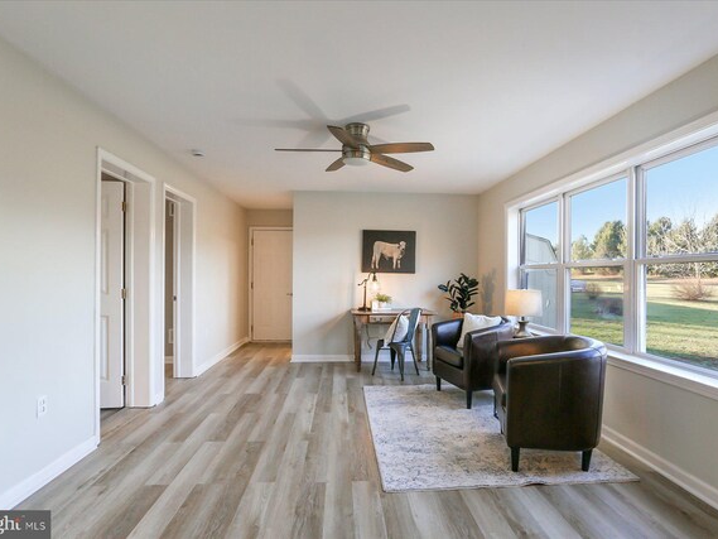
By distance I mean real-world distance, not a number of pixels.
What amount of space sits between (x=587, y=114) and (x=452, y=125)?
3.20 ft

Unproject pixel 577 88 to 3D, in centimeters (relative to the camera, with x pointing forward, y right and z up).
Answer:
(224, 141, 116)

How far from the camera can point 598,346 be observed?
2265 mm

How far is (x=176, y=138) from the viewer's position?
316cm

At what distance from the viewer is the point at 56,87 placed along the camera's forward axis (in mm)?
2223

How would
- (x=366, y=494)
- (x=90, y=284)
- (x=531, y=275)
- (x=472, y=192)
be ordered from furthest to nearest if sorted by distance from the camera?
(x=472, y=192)
(x=531, y=275)
(x=90, y=284)
(x=366, y=494)

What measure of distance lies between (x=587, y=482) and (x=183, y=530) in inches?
88.8

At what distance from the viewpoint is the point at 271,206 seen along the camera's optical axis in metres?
6.18

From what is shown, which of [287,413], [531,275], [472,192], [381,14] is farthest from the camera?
[472,192]

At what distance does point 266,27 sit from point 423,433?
283 cm

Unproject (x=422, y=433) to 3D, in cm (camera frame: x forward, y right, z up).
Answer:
(276, 50, -128)

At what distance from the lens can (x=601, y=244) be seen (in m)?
3.03

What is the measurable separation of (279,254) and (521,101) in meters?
4.86

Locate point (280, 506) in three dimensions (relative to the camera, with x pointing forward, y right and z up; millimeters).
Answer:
(1921, -419, -1282)

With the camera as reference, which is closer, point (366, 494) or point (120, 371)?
point (366, 494)

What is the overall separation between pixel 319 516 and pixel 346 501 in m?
0.18

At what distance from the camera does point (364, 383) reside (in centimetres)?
412

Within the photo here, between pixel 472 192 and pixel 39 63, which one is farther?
pixel 472 192

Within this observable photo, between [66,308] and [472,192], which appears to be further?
[472,192]

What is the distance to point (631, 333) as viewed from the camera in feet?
8.63

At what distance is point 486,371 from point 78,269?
334cm

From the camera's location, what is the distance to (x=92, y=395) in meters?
2.56

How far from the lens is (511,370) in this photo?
7.16ft
